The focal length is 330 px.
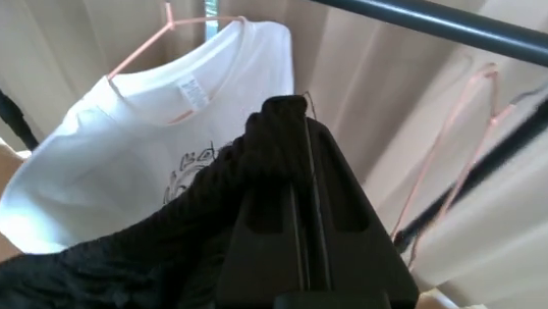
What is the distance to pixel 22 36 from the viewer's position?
27.64 inches

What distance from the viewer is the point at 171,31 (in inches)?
22.29

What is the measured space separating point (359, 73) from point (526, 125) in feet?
1.135

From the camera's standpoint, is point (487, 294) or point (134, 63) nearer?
point (134, 63)

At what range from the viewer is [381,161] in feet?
2.278

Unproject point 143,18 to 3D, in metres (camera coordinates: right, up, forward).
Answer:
(-0.231, 0.239, 0.565)

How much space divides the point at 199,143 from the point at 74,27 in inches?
15.41

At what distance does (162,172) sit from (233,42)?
21.9cm

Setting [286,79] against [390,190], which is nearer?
[286,79]

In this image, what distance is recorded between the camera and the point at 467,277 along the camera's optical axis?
107.6 centimetres

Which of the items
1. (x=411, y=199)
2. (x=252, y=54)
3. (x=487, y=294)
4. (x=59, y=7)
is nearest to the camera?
(x=252, y=54)

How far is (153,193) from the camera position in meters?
0.491

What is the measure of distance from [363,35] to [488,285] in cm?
99.5

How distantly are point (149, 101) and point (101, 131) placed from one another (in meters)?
0.061

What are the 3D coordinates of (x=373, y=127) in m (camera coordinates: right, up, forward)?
(0.199, 0.054, 0.662)

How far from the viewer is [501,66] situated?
46.7cm

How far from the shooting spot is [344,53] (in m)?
0.541

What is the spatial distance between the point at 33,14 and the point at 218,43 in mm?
499

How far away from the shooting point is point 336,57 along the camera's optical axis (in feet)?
1.774

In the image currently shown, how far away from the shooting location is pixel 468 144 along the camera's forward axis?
0.639m

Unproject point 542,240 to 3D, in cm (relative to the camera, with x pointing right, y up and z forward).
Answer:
(63.9, -20.4, 79.0)

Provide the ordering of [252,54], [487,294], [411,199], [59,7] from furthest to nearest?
1. [487,294]
2. [411,199]
3. [59,7]
4. [252,54]
